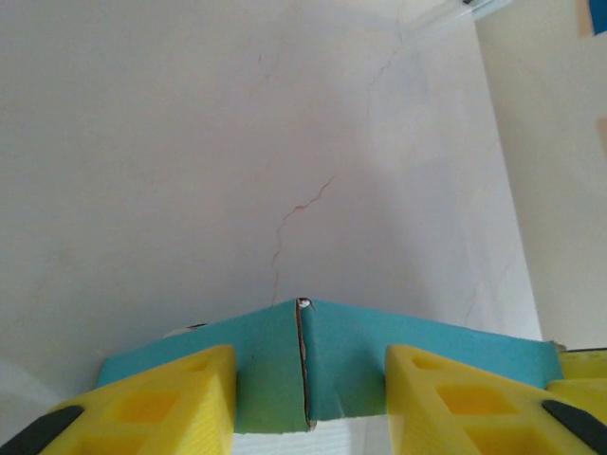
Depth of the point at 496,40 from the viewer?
About 60.2 cm.
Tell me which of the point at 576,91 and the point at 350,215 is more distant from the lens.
The more distant is the point at 576,91.
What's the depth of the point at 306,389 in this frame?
Roughly 8.5 cm from the viewpoint.
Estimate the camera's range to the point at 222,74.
23.0 cm or so.
